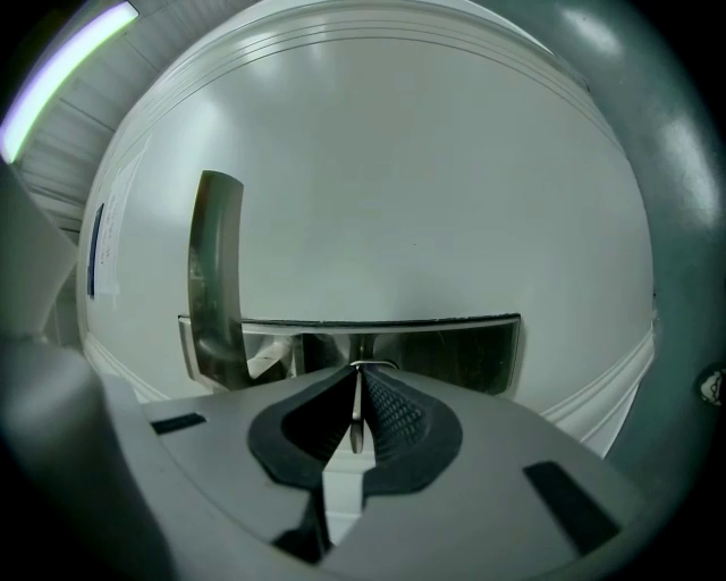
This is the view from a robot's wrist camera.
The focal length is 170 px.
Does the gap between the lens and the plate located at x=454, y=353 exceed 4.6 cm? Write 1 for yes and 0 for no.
1

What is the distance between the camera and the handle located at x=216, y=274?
6.5 cm

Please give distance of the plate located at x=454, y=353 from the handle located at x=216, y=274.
15.5 cm

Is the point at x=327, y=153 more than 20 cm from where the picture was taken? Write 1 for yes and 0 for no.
0

